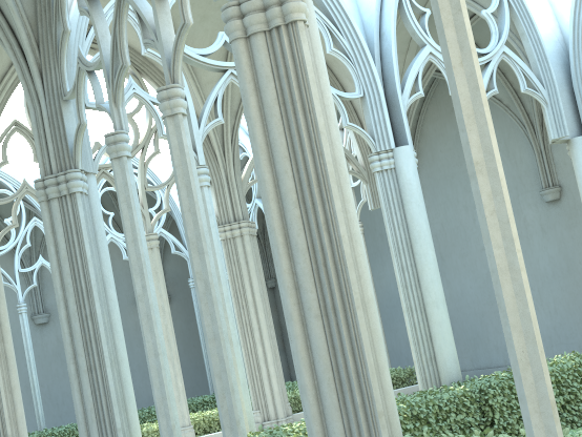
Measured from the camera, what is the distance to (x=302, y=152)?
19.7ft

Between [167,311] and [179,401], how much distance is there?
1.50m

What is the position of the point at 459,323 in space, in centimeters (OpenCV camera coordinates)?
(427, 265, 2371)

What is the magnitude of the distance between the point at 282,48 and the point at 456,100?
1.66 meters

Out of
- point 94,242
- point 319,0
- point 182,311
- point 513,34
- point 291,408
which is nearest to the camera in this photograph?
point 94,242

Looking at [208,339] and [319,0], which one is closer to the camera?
[208,339]

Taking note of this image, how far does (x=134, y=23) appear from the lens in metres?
11.0

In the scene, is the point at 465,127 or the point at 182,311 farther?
the point at 182,311

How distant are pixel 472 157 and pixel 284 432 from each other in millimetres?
5707

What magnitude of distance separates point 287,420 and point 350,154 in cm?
534

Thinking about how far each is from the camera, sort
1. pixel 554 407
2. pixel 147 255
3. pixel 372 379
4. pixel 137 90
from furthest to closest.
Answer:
pixel 137 90
pixel 147 255
pixel 372 379
pixel 554 407

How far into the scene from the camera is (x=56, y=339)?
27152 mm

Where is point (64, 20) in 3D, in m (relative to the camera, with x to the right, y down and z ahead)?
(-2.39, -2.09, 9.84)

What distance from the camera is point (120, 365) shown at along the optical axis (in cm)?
994

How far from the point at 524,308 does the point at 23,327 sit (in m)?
19.7

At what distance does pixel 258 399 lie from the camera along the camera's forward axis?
15922mm

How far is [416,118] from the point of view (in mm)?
24168

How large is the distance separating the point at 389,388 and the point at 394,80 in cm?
733

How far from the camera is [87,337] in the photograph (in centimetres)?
974

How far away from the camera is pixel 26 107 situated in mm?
15010

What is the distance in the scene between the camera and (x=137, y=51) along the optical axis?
16.1 m

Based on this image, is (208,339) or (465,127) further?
(208,339)

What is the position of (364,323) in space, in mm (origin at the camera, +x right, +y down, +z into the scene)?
(454, 652, 5809)
